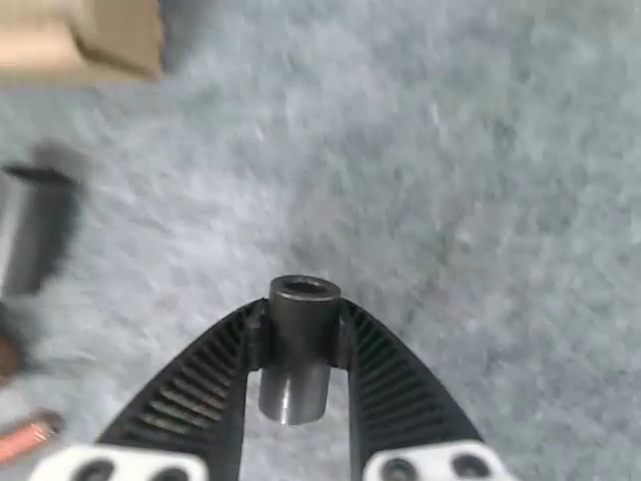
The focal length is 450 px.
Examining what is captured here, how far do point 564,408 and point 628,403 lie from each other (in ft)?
0.07

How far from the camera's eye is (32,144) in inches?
5.10

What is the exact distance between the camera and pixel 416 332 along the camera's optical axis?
0.14m

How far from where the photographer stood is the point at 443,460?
7.4 cm

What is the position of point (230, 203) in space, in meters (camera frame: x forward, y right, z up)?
(0.131, -0.025, 0.010)

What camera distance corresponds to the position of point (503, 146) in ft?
0.41

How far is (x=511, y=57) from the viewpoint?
4.77 inches

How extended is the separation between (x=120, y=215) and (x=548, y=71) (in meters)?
0.13

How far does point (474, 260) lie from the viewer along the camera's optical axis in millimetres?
133

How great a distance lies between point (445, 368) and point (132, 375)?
0.10 meters

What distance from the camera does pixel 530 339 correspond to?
137mm

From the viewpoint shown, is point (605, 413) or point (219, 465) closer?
point (219, 465)

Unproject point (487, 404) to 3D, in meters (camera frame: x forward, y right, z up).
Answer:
(0.142, 0.053, -0.052)

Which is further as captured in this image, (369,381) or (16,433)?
(16,433)

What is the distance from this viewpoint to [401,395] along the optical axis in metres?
0.09

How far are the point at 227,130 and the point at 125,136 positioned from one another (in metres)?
0.03

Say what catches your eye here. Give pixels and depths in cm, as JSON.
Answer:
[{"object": "black sleeve", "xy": [295, 385], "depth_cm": 11.5}]

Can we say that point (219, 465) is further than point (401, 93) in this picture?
No
